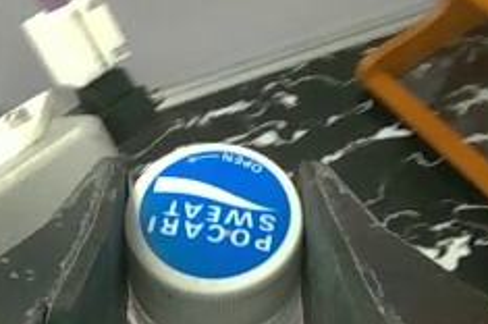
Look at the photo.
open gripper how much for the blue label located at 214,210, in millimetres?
23 millimetres
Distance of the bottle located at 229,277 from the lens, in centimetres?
11.9 centimetres
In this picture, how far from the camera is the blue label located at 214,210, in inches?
5.0 inches
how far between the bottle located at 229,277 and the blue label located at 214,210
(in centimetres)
1.1 centimetres
